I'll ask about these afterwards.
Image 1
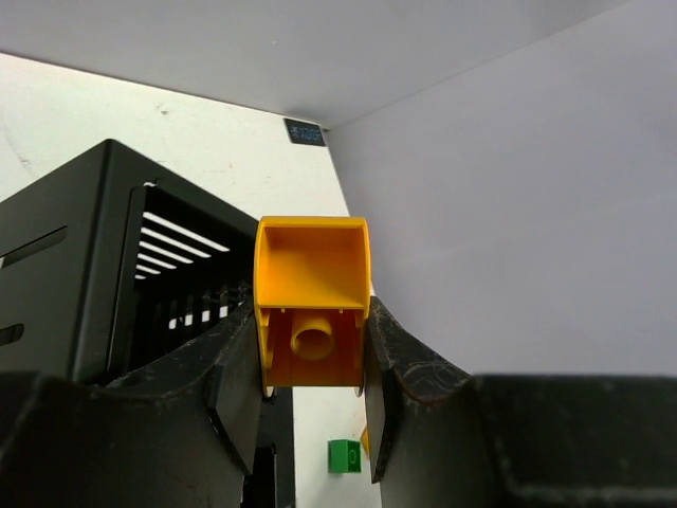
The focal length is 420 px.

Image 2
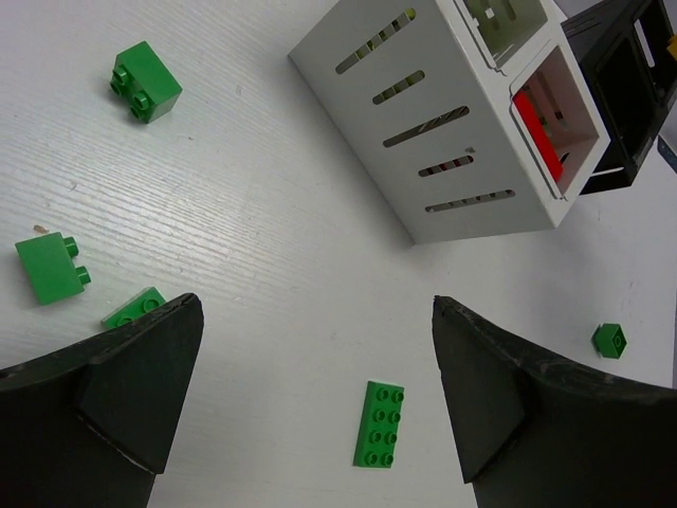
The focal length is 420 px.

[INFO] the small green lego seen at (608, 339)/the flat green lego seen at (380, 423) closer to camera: flat green lego
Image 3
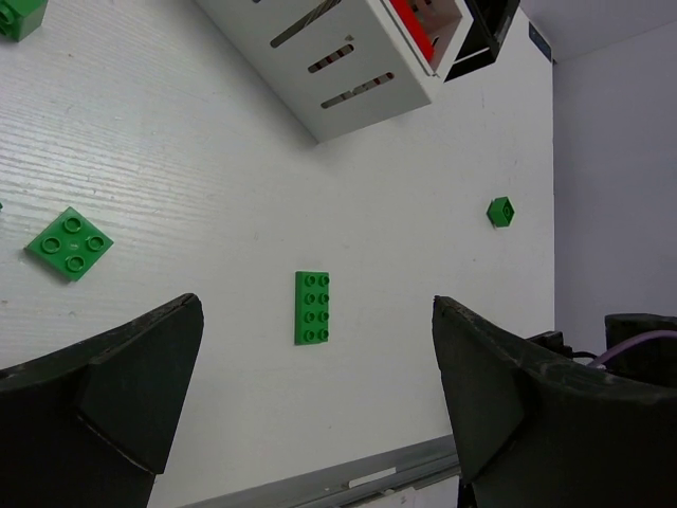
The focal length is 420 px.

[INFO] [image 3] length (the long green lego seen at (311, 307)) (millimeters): 64
